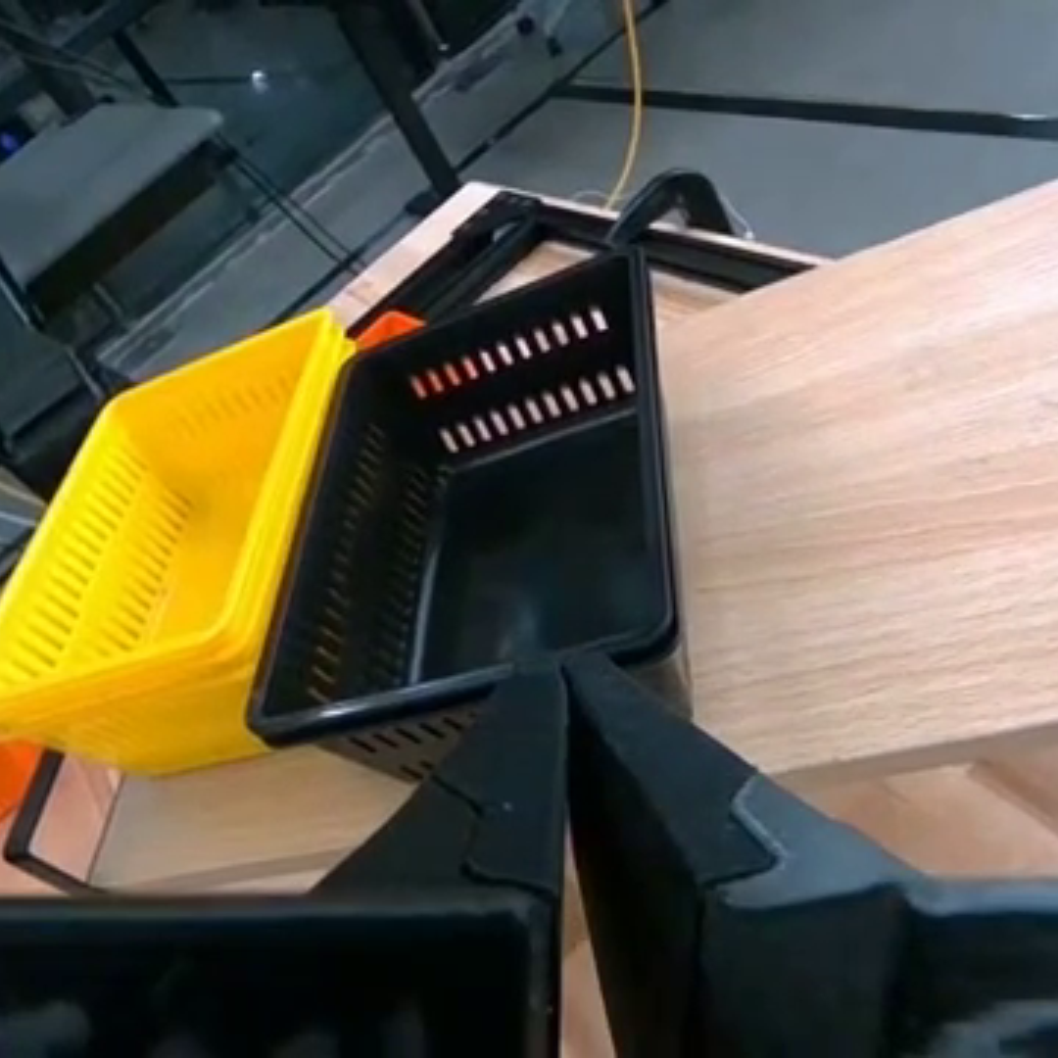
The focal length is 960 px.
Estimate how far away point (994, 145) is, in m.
2.080
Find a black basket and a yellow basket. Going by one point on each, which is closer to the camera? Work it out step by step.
Black basket: at (480, 556), depth: about 32.6 cm
Yellow basket: at (110, 671), depth: about 27.5 cm
Depths: 27.5 < 32.6
Closer to the camera: yellow basket
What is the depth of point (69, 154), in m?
1.292
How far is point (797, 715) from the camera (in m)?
0.242
